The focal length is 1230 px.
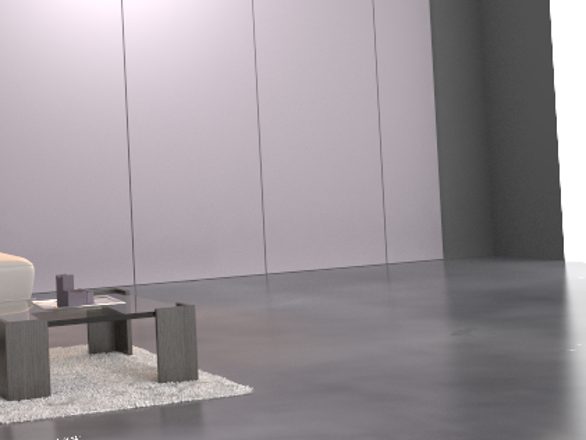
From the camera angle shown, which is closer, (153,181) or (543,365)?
(543,365)

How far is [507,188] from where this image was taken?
379 inches

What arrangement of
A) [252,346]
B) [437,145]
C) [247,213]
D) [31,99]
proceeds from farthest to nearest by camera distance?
[437,145]
[247,213]
[31,99]
[252,346]

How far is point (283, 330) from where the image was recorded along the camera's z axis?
19.2ft

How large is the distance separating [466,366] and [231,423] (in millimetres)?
1202

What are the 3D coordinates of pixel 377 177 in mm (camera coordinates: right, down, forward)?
(636, -323, 9348)

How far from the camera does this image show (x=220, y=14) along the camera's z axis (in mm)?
8760

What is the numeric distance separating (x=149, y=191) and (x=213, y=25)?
4.20ft

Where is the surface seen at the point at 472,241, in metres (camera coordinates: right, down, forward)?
(1.39, 0.16, 9.74)

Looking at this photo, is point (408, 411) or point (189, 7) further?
point (189, 7)

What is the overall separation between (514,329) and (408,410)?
1.82m

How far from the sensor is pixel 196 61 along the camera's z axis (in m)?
8.69

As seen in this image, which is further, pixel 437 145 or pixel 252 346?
pixel 437 145

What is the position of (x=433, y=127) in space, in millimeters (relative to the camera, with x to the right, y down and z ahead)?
(1079, -716, 9554)

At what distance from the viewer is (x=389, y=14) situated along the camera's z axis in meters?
9.37

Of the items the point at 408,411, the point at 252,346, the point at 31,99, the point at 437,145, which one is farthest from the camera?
the point at 437,145

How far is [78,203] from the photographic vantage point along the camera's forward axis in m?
8.33

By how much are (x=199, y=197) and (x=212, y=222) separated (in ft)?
0.66

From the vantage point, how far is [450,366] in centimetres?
467

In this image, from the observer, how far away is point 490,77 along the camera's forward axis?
9698mm

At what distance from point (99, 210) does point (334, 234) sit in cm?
182

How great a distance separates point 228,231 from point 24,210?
1.49 meters

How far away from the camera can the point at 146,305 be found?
4659 mm
